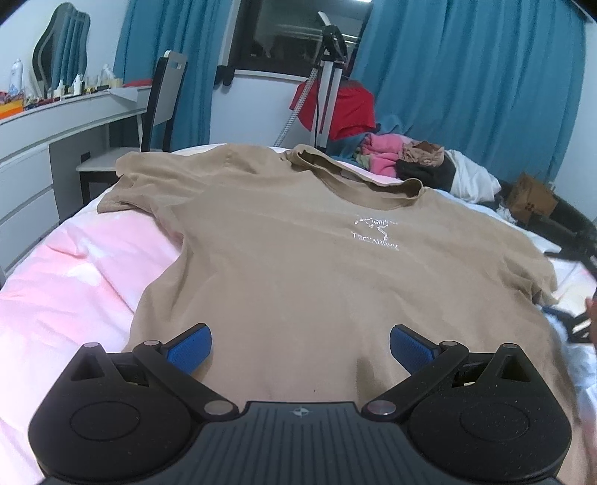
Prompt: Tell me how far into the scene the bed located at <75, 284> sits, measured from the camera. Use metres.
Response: 0.190 metres.

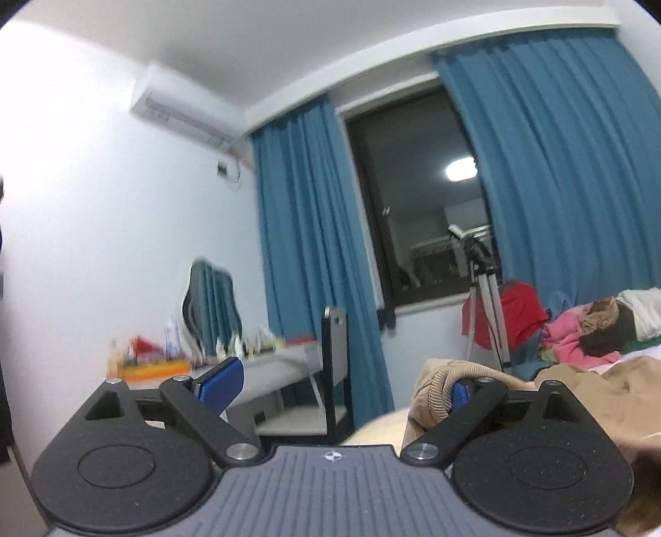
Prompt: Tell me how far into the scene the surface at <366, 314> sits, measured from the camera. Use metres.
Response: 1.738 metres.

